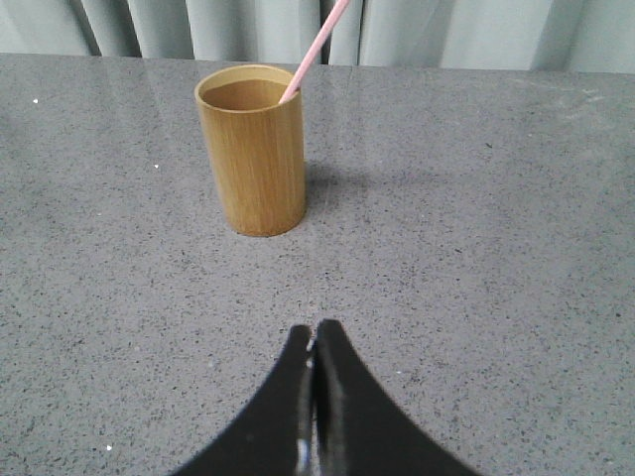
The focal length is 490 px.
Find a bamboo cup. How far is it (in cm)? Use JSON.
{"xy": [252, 133], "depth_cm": 36.3}
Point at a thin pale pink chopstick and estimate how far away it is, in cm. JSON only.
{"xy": [324, 35], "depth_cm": 34.5}
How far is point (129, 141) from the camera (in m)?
0.563
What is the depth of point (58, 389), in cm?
33.6
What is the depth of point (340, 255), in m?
0.422
